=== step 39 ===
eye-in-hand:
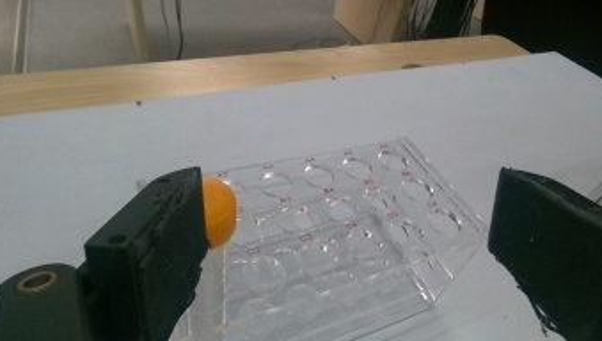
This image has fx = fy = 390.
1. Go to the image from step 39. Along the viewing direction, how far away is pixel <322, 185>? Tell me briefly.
Approximately 7.9 inches.
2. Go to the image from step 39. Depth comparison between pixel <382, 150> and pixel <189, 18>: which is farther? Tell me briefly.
Farther: pixel <189, 18>
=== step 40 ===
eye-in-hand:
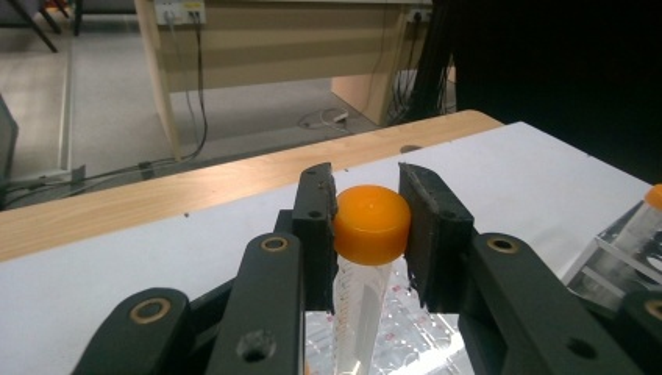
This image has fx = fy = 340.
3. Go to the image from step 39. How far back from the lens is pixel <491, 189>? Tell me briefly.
About 12.9 inches.
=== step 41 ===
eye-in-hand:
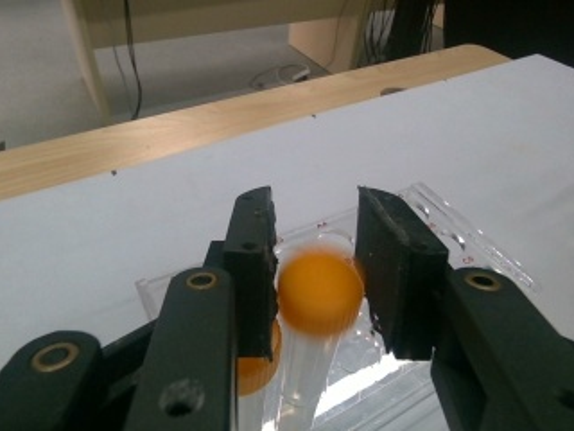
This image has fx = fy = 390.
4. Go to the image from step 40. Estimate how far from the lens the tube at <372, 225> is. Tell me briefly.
Somewhere near 3.4 inches.
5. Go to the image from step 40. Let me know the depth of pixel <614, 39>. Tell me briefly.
About 37.1 inches.
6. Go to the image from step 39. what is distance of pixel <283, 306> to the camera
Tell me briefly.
6.2 inches from the camera.
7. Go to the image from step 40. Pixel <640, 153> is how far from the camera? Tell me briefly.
It's about 37.5 inches away.
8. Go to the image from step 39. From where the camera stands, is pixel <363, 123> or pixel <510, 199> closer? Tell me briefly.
That's pixel <510, 199>.
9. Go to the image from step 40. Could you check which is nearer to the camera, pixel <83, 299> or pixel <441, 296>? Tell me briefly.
That's pixel <441, 296>.
